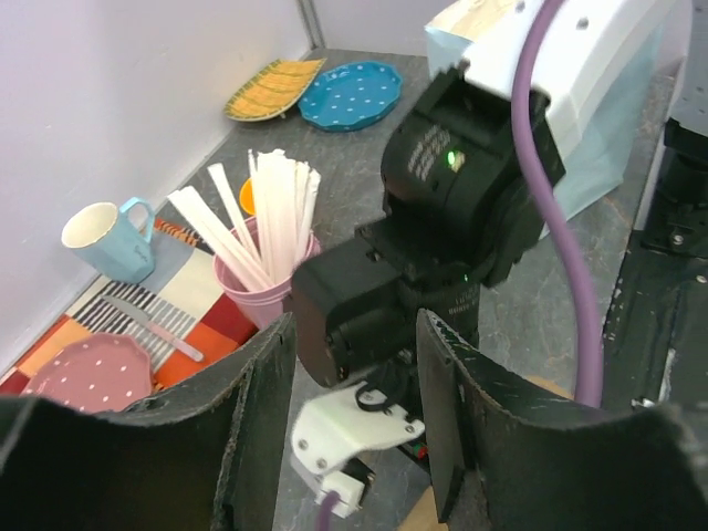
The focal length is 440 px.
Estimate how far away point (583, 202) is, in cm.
55.5
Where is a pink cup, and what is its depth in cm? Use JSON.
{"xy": [261, 306], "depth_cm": 42.7}
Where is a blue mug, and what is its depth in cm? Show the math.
Location: (100, 235)
Endpoints: (108, 202), (108, 277)
Size in pixels = 277 - 202 = 75 px
Physical size ≈ 10.7 cm
Distance = focal length · physical size / size in pixels = 440 · 10.7 / 75 = 62.8 cm
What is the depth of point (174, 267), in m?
0.664
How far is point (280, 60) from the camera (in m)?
0.941
